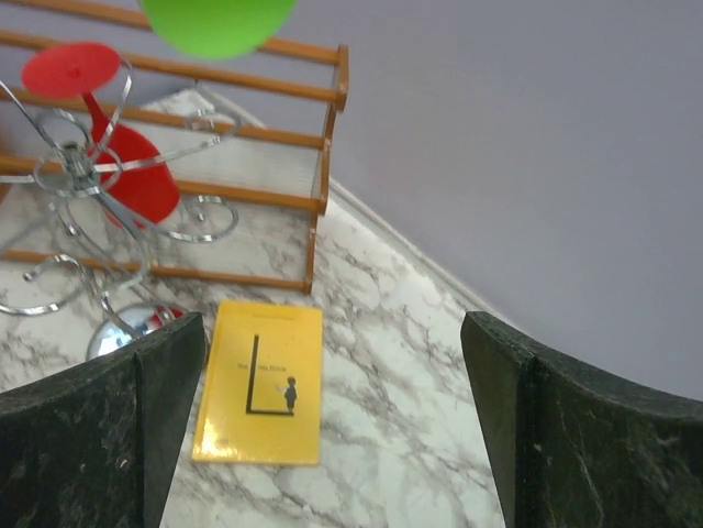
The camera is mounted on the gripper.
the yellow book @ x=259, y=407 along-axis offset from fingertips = 129 mm.
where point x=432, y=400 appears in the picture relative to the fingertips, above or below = Below.
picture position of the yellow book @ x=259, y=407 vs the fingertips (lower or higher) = Lower.
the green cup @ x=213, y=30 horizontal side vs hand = Left.
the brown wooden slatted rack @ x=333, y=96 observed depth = 485 mm.
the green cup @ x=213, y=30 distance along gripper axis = 148 mm.
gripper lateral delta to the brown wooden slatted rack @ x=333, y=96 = 10 mm left.
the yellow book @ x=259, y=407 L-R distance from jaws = 109 mm left.
